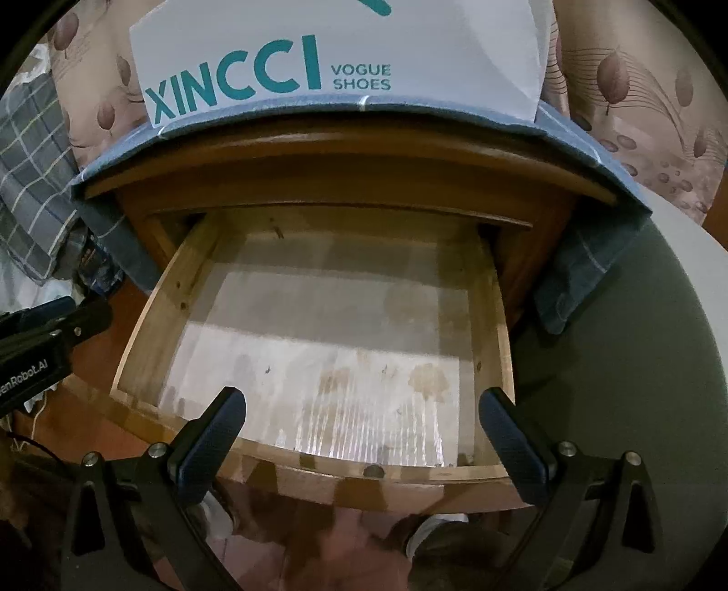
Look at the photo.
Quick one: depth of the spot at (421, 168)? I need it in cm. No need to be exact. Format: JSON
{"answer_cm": 17}
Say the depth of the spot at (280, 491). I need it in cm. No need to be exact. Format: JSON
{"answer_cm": 15}
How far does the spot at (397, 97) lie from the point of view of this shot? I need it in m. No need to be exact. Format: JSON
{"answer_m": 0.12}
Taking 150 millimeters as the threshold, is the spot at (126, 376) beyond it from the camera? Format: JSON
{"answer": true}
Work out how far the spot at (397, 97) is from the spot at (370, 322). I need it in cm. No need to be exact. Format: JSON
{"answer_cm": 23}
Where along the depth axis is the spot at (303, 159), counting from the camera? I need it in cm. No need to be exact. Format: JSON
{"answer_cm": 17}
